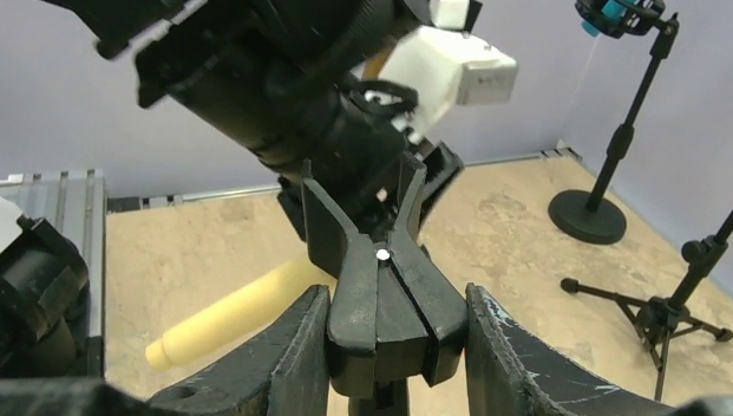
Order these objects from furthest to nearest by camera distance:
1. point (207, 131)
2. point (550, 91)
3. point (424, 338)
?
point (550, 91) → point (207, 131) → point (424, 338)

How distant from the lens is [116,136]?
2.182 feet

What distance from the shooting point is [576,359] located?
0.52 metres

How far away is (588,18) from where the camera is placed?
563 millimetres

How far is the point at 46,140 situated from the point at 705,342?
80.7 cm

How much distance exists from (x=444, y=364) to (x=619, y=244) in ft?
2.12

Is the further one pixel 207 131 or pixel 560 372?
pixel 207 131

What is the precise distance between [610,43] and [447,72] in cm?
64.4

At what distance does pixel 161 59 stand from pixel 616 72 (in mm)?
746

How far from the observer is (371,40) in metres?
0.21

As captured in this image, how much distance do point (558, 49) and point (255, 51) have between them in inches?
27.46

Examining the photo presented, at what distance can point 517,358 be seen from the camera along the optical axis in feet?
0.29

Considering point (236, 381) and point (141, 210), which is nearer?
point (236, 381)

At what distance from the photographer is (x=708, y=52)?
2.107 ft

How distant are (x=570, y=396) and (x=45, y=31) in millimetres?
658

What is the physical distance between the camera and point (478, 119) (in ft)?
2.73

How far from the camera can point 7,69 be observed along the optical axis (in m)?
0.58

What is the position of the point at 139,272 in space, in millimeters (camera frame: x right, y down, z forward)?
(-242, 70, 565)

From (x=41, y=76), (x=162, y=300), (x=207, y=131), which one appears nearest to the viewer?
(x=162, y=300)

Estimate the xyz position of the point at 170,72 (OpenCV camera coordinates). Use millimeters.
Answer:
(-85, -59, 233)

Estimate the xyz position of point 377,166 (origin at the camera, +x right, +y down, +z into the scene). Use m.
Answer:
(0.006, -0.023, 0.286)

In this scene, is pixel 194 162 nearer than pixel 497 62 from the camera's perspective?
No

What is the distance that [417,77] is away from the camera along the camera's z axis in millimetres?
291
